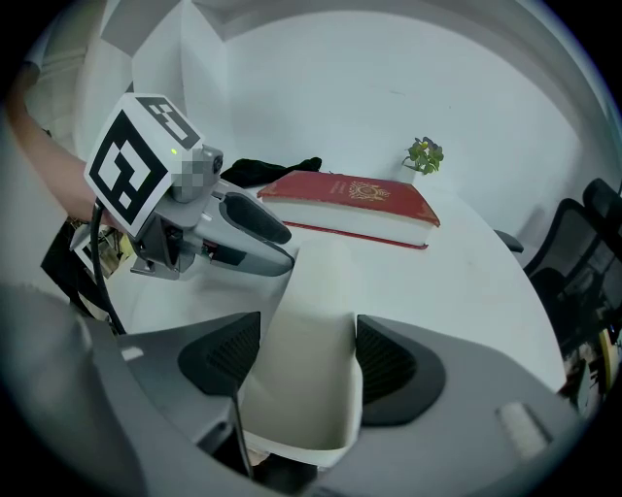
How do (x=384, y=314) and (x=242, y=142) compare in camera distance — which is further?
(x=242, y=142)

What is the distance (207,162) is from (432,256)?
28.7 cm

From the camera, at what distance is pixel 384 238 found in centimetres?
20.2

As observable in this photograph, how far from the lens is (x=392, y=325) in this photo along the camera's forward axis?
6.7 cm

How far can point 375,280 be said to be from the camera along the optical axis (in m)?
0.155

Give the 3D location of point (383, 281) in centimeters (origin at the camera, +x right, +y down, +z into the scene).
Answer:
(8.1, 4.0, 15.2)

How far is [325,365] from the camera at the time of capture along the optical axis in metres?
0.069

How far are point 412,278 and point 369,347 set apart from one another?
0.125 metres

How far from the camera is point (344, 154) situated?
425mm

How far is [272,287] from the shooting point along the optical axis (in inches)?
5.87

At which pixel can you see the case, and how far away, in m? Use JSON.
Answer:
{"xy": [312, 320], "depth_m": 0.091}

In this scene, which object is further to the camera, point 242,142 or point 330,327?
point 242,142

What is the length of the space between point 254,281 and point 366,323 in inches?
4.87

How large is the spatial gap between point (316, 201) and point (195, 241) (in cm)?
15.0

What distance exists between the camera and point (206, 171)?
0.100 m

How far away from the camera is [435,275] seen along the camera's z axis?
0.502 feet

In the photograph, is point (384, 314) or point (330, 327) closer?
point (330, 327)

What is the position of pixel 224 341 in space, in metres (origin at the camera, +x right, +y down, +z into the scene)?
(-0.037, 0.041, 0.052)
